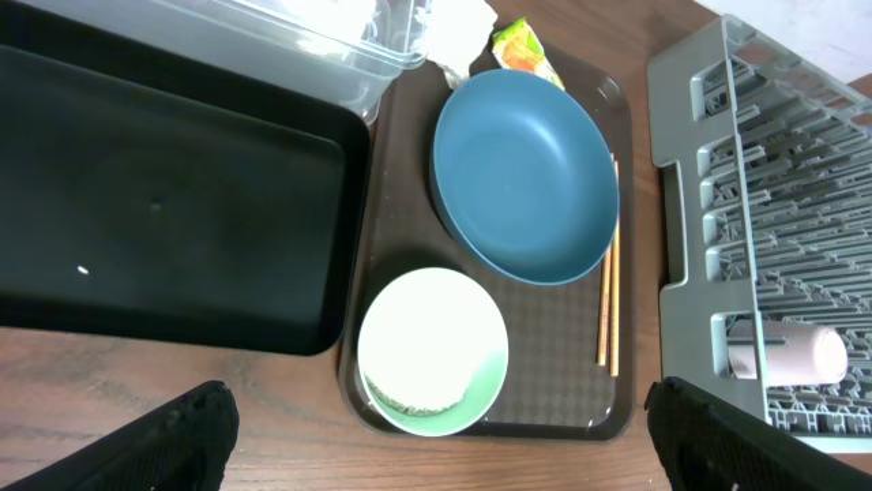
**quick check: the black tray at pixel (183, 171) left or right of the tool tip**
Left.

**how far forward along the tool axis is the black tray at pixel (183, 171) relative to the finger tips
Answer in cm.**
23.4 cm.

